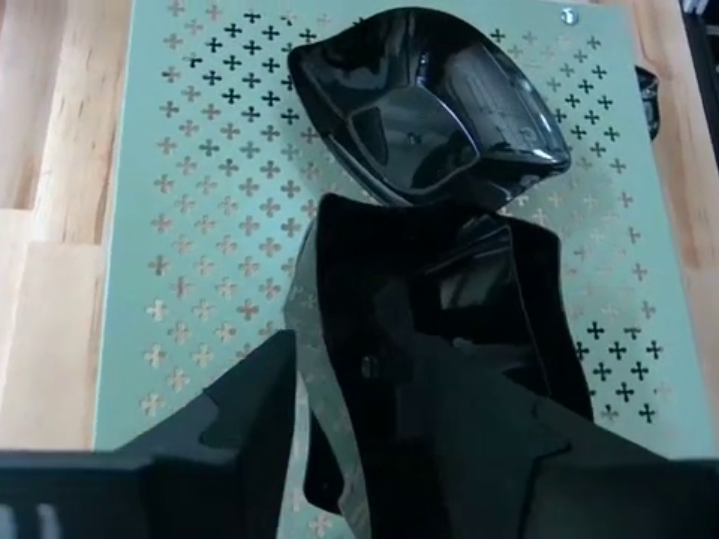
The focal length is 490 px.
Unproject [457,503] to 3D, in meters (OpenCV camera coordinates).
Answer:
(0.017, 0.041, 0.085)

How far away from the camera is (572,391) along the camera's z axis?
0.15 metres

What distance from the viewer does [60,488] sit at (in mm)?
32

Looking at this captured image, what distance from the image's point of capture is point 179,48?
19.5cm

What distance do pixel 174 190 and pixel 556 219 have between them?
0.16m

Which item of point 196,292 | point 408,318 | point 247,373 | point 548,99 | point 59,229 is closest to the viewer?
point 247,373

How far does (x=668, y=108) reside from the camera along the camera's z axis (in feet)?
1.50

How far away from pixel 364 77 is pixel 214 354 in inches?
4.66

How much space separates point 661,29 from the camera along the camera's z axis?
1.592ft

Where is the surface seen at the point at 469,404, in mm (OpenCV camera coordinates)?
(18, 22, 80)

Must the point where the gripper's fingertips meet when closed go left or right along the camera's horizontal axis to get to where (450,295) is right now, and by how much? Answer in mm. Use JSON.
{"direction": "right", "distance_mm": 26}

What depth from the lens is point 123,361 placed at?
0.521 ft

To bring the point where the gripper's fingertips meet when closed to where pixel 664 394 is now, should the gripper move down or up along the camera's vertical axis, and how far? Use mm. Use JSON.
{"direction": "down", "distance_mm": 29}

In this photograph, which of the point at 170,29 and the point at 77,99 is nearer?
the point at 170,29

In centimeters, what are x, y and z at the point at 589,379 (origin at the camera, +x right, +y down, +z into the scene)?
(8.9, 4.3, 19.6)

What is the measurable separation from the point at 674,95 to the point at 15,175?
552mm

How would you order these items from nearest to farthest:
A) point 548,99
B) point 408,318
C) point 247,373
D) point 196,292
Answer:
point 247,373 → point 408,318 → point 196,292 → point 548,99

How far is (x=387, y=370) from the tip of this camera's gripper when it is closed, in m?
0.02

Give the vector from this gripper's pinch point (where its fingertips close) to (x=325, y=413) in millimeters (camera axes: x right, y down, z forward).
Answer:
(-10, 17, 15)

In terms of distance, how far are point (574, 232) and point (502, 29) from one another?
3.97 inches

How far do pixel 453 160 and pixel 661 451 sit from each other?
137 millimetres

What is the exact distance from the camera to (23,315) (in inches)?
11.47

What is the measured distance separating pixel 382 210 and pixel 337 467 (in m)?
0.07

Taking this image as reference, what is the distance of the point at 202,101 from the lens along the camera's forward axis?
191 millimetres

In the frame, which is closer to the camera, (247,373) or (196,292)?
(247,373)

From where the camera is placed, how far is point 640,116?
233mm

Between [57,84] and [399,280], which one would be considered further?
[57,84]
